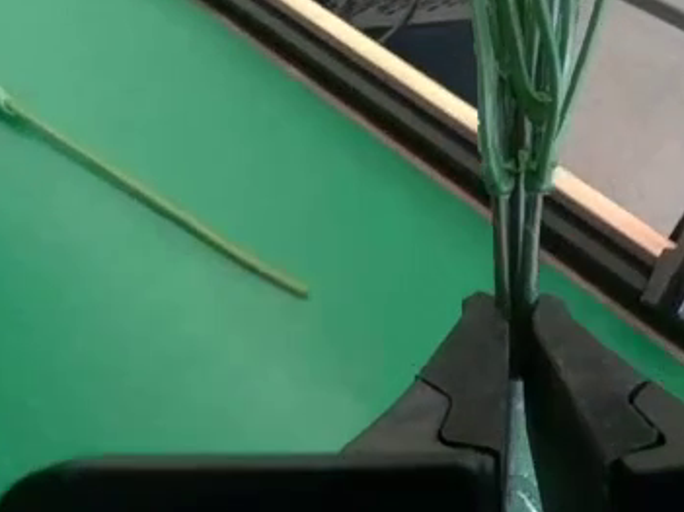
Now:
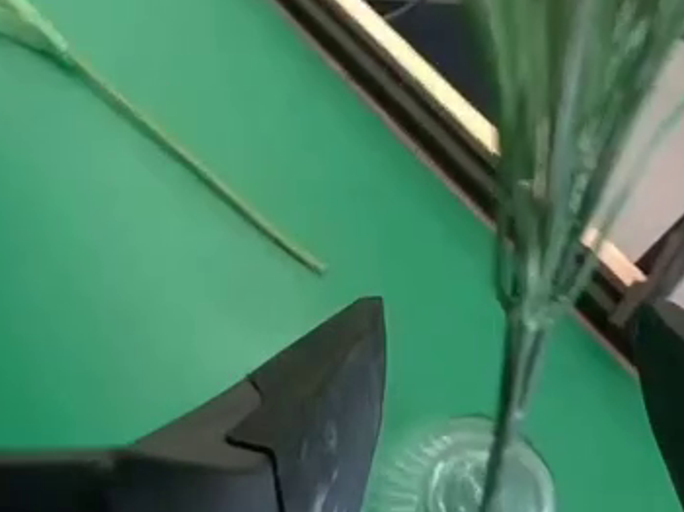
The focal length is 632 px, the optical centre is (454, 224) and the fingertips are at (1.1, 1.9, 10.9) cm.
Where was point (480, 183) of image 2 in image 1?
[470, 171]
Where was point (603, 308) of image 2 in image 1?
[634, 287]
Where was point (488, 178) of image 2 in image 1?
[481, 164]
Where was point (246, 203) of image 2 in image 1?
[215, 233]
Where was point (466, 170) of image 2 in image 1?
[457, 161]
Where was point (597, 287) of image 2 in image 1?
[622, 263]
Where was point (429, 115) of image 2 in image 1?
[415, 114]
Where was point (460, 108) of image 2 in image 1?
[441, 95]
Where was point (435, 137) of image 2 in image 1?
[425, 136]
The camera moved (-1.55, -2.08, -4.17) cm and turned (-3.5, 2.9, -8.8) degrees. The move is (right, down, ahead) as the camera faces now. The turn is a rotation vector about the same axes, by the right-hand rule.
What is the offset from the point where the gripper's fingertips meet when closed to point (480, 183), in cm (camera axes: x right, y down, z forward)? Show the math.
In image 1: (470, 171)
Lens distortion: small
With the camera's turn undone = (470, 171) rotated by (3.5, -2.9, 8.8) degrees = (449, 133)
Shift in y = 133 − 183 = -50 px
Pixels from centre = 133 − 224 = -91 px
Depth = (focal length × move down − pixels from centre × move ahead) ÷ shift = (632 × (-2.08) − (-91) × (-4.17)) ÷ (-50) = (-1314.56 − 379.47) ÷ (-50) = -1694.03 ÷ (-50) = 33.9 cm
Right of the camera = (x − centre x) × depth ÷ focal length = (480 − 454) × 33.9 ÷ 632 = 1.4 cm
Down from the camera = (y − centre y) × depth ÷ focal length = (183 − 224) × 33.9 ÷ 632 = -2.2 cm
From the fingertips = (right, down, depth) − fingertips = (1.4, -2.2, 33.9) − (1.1, 1.9, 10.9) = (0.3, -4.1, 23.0) cm
Between the fingers? no
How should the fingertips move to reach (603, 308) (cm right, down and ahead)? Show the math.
In image 1: (634, 287)
Lens distortion: small
With the camera's turn undone = (634, 287) rotated by (3.5, -2.9, 8.8) degrees = (591, 272)
Shift in y = 272 − 308 = -36 px
Pixels from centre = 272 − 224 = 48 px
Depth = (focal length × move down − pixels from centre × move ahead) ÷ shift = (632 × (-2.08) − 48 × (-4.17)) ÷ (-36) = (-1314.56 − (-200.16)) ÷ (-36) = -1114.4 ÷ (-36) = 31.0 cm
Right of the camera = (x − centre x) × depth ÷ focal length = (603 − 454) × 31.0 ÷ 632 = 7.3 cm
Down from the camera = (y − centre y) × depth ÷ focal length = (308 − 224) × 31.0 ÷ 632 = 4.1 cm
From the fingertips = (right, down, depth) − fingertips = (7.3, 4.1, 31.0) − (1.1, 1.9, 10.9) = (6.2, 2.2, 20.1) cm
Between the fingers? no
